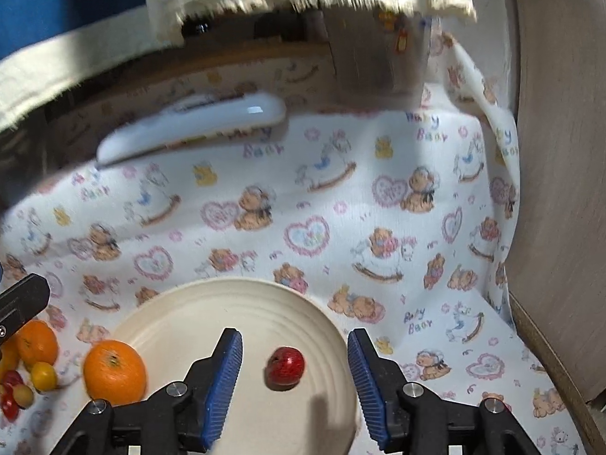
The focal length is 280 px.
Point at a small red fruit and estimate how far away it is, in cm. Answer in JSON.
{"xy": [286, 366], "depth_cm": 16.5}
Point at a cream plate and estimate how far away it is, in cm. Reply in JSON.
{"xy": [283, 445], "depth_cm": 14.4}
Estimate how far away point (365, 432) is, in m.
0.153
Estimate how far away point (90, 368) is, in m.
0.146
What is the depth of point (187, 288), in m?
0.228
